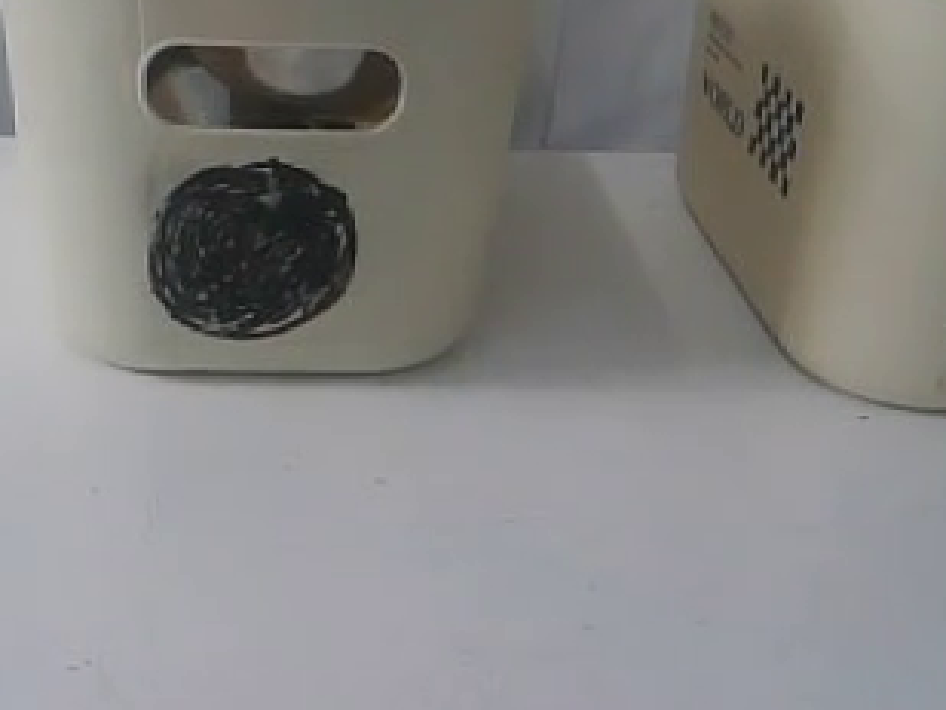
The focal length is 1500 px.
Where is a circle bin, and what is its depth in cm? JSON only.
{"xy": [209, 243], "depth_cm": 48.0}
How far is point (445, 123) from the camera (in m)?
0.461
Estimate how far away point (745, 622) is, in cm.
42.0
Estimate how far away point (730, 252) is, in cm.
58.8
